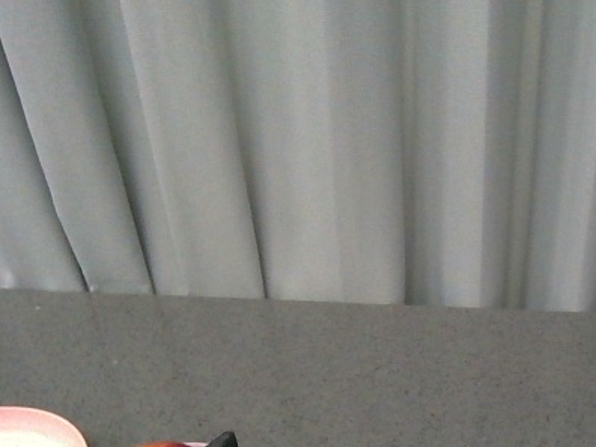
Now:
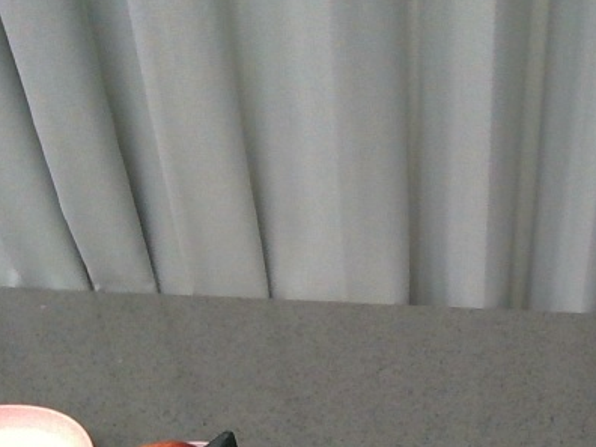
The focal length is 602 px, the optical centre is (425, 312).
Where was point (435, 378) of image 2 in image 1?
[431, 378]
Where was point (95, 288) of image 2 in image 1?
[90, 289]
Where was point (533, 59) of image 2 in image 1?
[527, 59]
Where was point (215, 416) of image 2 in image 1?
[211, 416]
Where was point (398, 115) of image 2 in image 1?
[392, 115]
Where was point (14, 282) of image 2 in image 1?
[8, 283]
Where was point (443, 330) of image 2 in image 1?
[438, 330]
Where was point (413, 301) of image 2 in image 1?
[408, 301]
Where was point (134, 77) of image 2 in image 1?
[128, 78]
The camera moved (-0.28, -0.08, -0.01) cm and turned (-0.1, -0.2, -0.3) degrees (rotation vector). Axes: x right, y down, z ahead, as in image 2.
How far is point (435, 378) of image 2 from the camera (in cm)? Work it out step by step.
Match in image 1: (431, 378)
Lens distortion: small
Corrected for the turn = (431, 378) rotated by (0.1, 0.2, 0.3) degrees = (433, 377)
Parallax in x = 433 - 435 = -2 px, too small to triangulate
Depth by eye ≈ 60.1 cm
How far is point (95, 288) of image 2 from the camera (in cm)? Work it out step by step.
Match in image 1: (90, 289)
Lens distortion: small
Corrected for the turn = (90, 289) rotated by (0.1, 0.2, 0.3) degrees = (93, 286)
Parallax in x = 93 - 95 = -2 px, too small to triangulate
Depth by eye ≈ 76.3 cm
